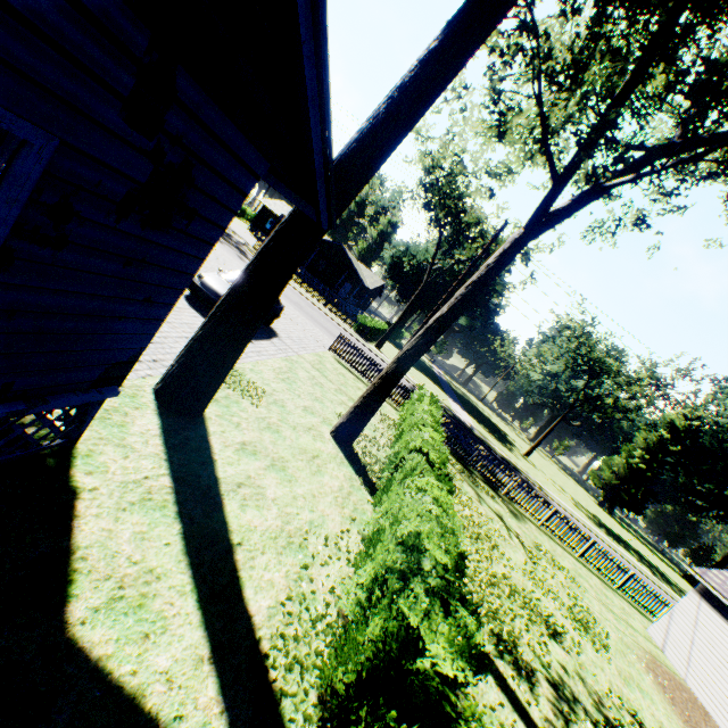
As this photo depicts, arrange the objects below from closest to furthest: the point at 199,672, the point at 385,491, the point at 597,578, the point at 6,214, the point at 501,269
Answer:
1. the point at 6,214
2. the point at 199,672
3. the point at 385,491
4. the point at 501,269
5. the point at 597,578

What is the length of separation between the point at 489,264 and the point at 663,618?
60.1 feet

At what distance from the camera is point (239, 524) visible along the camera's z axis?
5676mm

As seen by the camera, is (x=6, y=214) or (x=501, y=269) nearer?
(x=6, y=214)

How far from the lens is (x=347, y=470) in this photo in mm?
9781

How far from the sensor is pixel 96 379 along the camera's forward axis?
4.33 metres

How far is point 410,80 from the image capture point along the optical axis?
235 inches

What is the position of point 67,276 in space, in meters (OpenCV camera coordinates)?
(-2.55, -0.75, 3.13)

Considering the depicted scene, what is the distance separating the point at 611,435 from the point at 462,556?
91431mm

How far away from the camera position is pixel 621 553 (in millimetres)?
31891

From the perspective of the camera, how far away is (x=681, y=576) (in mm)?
55781

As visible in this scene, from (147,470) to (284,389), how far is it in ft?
20.7

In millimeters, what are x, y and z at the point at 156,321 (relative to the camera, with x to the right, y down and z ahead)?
(-2584, -531, 4531)

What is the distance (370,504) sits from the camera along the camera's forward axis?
9.05 m

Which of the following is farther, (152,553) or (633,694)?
(633,694)

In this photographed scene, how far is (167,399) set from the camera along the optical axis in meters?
6.81

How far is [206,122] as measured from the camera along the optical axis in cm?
322

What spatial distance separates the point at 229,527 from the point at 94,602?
6.57ft

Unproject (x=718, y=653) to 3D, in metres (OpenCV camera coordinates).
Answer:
(13.43, 10.97, 13.80)

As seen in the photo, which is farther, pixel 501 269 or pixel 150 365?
pixel 501 269

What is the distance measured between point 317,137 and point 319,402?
976 cm

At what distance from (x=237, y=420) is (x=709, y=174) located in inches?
547

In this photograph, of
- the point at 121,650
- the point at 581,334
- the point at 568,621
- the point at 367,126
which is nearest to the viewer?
the point at 121,650
